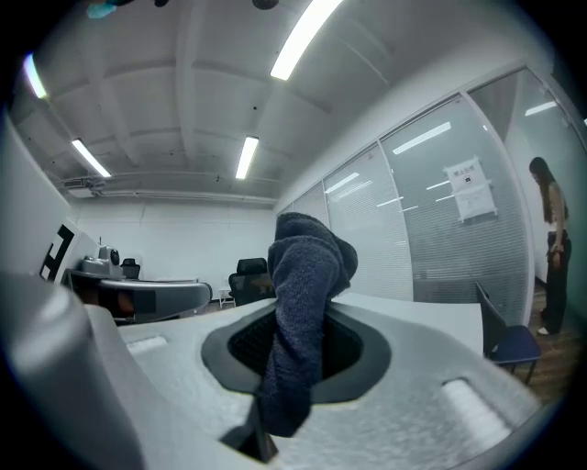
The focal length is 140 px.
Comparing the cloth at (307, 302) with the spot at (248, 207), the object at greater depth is the spot at (248, 207).
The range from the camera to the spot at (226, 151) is 9.7 ft.
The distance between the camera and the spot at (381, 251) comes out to 4.9 ft.
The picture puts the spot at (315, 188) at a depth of 8.5 ft.
